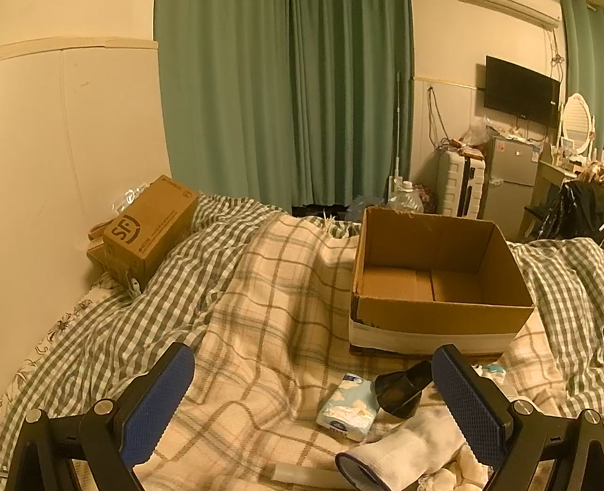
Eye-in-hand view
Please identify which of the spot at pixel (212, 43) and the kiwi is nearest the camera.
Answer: Not in this picture.
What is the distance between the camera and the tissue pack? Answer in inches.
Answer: 10.3 inches.
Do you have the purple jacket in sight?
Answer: No.
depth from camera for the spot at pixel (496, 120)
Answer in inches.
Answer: 64.7 inches.
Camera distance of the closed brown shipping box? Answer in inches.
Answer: 19.4 inches.
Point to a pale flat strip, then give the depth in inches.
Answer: (307, 476), 7.6 inches
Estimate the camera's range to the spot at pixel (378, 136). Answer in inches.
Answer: 76.6 inches.
